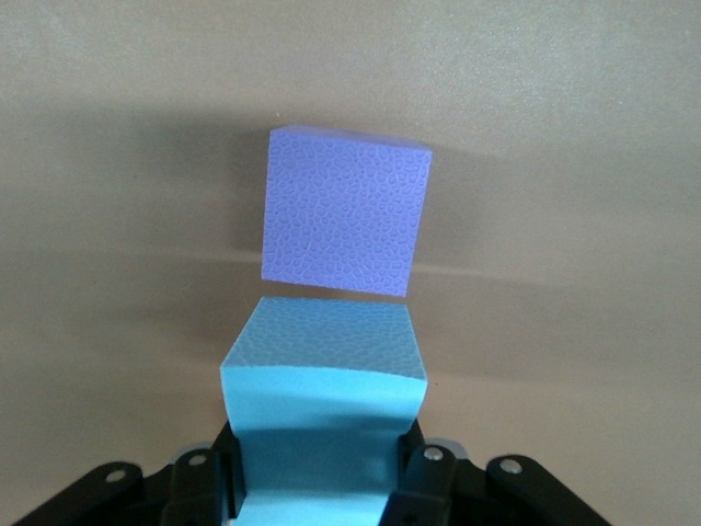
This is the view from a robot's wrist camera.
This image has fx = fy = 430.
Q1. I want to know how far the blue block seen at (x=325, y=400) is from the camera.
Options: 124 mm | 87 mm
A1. 124 mm

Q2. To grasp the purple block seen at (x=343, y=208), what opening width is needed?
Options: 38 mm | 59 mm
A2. 59 mm

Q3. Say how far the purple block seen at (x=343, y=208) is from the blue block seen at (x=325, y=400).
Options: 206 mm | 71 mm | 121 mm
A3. 71 mm

